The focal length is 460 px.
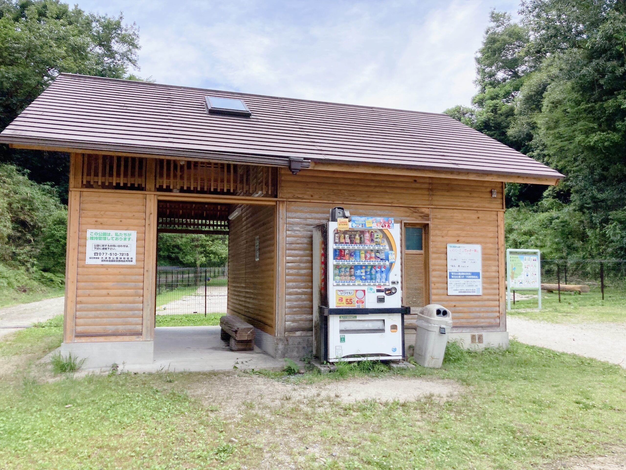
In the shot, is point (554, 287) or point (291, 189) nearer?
point (291, 189)

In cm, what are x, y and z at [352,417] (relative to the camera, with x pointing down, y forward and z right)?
(195, 490, 42)

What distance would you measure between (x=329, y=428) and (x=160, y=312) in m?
13.3

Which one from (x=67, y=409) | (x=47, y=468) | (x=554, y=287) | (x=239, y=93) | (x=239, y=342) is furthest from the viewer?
(x=554, y=287)

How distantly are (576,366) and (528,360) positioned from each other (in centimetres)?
71

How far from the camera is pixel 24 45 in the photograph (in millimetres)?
25000

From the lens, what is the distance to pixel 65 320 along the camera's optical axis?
679cm

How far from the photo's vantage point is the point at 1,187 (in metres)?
21.1

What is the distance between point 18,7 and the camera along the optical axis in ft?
103

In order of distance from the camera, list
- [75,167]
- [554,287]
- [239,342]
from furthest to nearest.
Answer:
[554,287], [239,342], [75,167]

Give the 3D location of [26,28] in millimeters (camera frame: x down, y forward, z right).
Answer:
(-12058, 26656, -16693)

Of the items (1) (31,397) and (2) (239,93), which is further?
(2) (239,93)

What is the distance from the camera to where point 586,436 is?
14.4ft

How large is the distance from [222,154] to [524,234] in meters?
24.7

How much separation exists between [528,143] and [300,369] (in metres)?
28.3

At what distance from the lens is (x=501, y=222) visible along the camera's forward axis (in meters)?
9.03

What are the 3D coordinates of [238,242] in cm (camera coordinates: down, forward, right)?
(19, 1185, -194)

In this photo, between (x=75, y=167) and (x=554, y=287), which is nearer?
(x=75, y=167)

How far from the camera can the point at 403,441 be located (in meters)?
4.20

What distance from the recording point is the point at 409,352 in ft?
27.2

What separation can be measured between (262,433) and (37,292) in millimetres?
19204

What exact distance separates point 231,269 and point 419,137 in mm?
6251

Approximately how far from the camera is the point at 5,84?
24.2 meters
